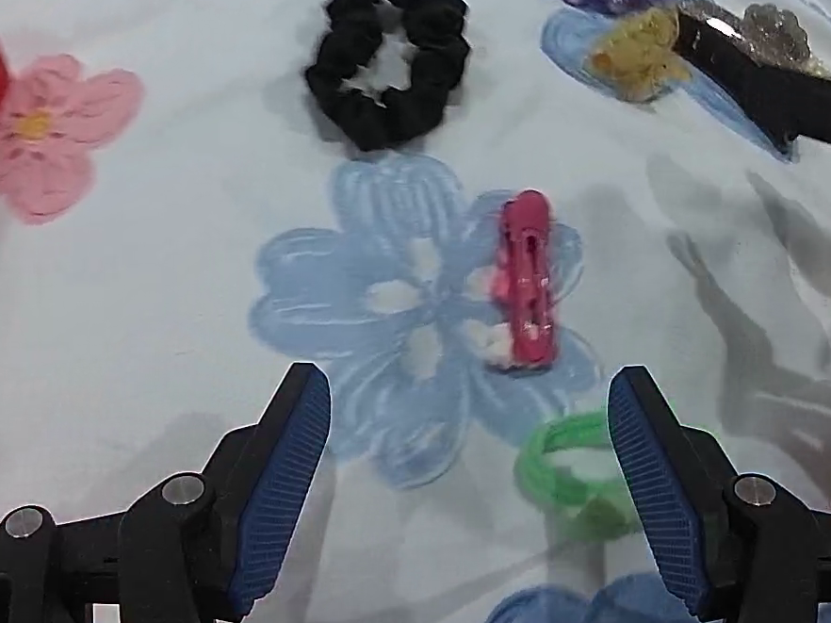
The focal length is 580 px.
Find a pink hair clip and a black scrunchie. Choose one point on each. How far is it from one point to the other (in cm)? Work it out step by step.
Pink hair clip: at (519, 283), depth: about 18.7 cm
Black scrunchie: at (399, 117), depth: about 19.9 cm
Offset across the image: about 6.9 cm
Depth offset = 19.9 - 18.7 = 1.2 cm
Straight-line distance = sqrt(offset across the image^2 + depth offset^2) = sqrt(6.9^2 + 1.2^2) = 7.0 cm
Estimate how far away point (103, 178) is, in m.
0.17
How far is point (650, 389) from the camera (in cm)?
10.6
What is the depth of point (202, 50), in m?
0.21
